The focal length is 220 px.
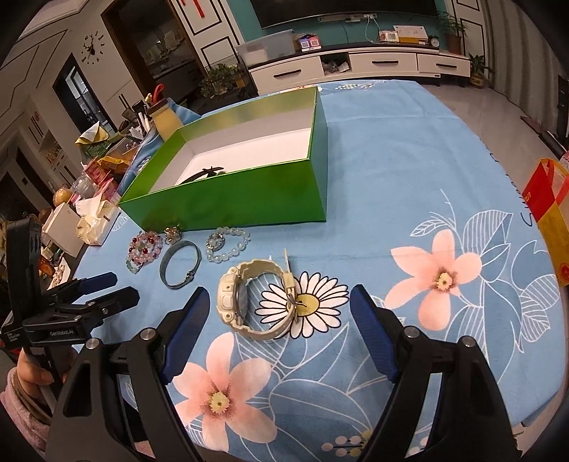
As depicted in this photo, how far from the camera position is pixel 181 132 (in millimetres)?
366

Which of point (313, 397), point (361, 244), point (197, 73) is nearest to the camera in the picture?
point (313, 397)

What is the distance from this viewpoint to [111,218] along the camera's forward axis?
0.37 metres

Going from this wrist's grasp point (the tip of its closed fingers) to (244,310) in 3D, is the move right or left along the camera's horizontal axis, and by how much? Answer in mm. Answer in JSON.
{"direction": "left", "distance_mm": 31}

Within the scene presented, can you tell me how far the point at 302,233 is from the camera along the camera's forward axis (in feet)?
0.70

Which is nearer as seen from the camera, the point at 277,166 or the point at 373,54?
the point at 277,166

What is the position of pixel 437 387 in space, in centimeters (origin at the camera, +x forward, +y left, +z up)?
(9.3, -10.9, -10.9)

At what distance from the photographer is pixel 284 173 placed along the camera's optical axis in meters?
0.17

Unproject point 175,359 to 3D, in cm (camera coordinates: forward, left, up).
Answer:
(6.9, 4.2, -5.1)

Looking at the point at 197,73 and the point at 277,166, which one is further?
the point at 197,73

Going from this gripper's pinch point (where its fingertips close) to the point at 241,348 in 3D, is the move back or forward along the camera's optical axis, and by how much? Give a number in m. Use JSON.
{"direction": "forward", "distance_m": 0.030}

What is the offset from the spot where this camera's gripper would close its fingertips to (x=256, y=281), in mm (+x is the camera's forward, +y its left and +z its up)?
(65, 24, -9)

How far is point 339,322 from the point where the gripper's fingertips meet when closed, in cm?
5.7

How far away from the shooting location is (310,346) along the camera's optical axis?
0.479ft

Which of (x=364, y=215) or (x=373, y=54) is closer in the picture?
(x=364, y=215)

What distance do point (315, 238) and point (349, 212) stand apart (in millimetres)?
43

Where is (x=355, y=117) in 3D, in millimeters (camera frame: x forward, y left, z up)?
(325, -126, 197)

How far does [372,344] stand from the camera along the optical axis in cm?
8.2

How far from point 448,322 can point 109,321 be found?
15.25 inches

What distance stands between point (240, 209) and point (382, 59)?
1903 mm

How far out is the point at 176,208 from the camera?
23.2cm

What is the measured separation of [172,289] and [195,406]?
131 mm

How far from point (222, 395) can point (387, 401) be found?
12.6cm

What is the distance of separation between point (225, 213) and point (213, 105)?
1.85m

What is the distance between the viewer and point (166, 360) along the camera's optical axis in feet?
0.20

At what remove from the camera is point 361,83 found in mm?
422

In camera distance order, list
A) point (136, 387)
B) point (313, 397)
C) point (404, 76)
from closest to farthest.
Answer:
point (136, 387)
point (313, 397)
point (404, 76)
